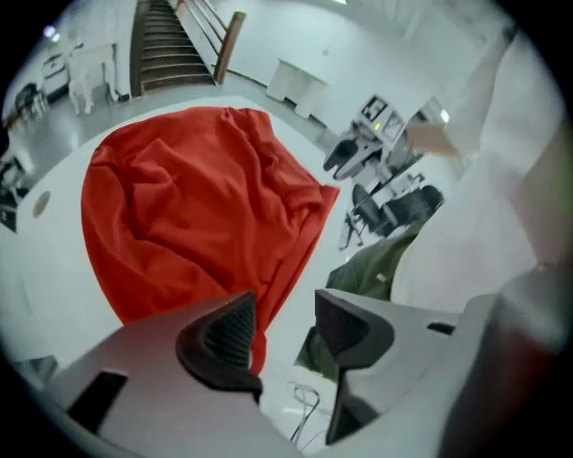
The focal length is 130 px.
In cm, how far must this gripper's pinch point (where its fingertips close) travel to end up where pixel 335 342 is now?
5.3

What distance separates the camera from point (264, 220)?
0.713 feet

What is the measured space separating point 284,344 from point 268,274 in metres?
0.106

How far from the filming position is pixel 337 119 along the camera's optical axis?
2.163m

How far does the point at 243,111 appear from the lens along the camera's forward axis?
0.296 metres

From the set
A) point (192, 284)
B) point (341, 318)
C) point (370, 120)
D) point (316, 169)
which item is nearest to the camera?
point (341, 318)

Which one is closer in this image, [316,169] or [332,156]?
[332,156]

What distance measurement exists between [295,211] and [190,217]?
173mm

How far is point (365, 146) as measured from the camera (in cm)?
23.6

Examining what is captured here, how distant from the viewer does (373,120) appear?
18.8 centimetres

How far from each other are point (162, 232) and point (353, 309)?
0.210 m

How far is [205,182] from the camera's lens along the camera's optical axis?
0.195m

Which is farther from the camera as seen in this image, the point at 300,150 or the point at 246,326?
the point at 300,150

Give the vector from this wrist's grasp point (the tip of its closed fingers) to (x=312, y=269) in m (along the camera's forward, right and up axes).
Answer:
(0.123, 0.041, -0.024)

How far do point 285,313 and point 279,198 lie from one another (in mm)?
194

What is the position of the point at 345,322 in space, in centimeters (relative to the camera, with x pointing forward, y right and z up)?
(6.1, 3.3, -5.2)

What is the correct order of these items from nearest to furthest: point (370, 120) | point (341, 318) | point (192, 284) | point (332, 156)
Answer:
point (341, 318), point (192, 284), point (370, 120), point (332, 156)

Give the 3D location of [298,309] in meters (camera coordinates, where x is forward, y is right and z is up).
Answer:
(0.189, 0.022, -0.127)

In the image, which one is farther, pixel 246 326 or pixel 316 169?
pixel 316 169

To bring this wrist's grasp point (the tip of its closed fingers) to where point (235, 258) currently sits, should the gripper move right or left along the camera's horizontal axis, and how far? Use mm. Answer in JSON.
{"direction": "left", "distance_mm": 73}

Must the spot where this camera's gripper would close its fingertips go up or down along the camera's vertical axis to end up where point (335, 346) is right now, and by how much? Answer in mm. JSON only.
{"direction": "down", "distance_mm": 24}

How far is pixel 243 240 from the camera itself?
18.9 cm

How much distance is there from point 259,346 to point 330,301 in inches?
5.55

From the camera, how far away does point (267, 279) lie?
0.179 metres

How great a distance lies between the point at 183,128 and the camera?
8.37 inches

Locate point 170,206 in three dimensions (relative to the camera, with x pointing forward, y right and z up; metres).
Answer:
(0.155, -0.159, 0.029)

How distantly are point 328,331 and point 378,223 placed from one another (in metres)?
1.347
